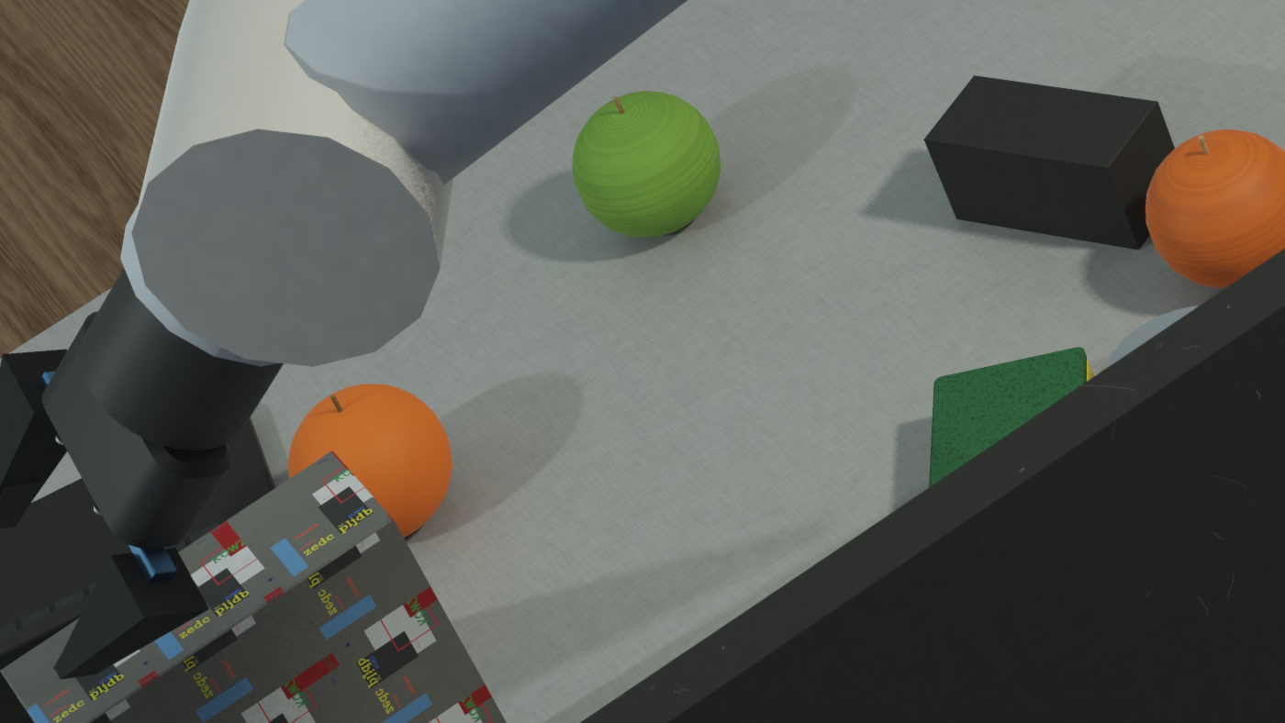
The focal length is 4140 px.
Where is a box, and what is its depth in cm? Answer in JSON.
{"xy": [1050, 160], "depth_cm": 199.9}
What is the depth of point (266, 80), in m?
1.382
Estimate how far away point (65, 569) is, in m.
2.111
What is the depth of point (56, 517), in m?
2.147
